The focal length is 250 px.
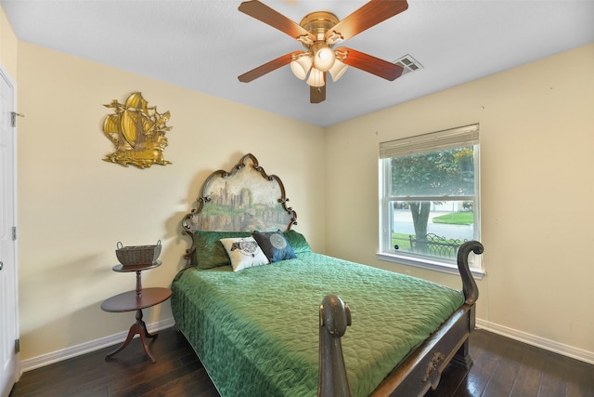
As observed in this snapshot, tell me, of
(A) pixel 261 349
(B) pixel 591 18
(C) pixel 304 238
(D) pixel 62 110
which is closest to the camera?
(A) pixel 261 349

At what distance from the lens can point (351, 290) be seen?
190 cm

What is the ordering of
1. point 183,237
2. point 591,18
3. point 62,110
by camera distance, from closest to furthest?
point 591,18, point 62,110, point 183,237

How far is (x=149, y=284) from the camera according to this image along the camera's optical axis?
2.47 m

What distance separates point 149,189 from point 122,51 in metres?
1.22

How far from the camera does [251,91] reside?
9.27ft

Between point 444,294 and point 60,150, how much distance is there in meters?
3.26

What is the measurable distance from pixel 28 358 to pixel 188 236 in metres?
1.45

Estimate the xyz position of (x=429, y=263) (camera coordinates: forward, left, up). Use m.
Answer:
(2.86, -1.53, -0.75)

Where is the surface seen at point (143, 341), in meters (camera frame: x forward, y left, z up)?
(2.01, 1.25, -1.16)

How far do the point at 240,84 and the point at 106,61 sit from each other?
1.19 metres

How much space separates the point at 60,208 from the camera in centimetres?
207

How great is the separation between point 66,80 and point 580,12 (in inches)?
154

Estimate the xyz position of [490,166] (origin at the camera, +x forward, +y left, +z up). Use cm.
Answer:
(248, -194, 32)

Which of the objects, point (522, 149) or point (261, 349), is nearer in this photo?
point (261, 349)

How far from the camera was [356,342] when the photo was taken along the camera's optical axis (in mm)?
1189

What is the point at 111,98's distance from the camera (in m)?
2.31

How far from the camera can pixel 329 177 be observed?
13.4 ft

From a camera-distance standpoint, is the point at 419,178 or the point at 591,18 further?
the point at 419,178

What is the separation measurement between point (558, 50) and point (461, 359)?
2.64m

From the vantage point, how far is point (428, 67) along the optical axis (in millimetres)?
2311

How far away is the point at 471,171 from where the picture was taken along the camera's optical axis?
262 cm

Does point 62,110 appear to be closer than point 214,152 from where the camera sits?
Yes
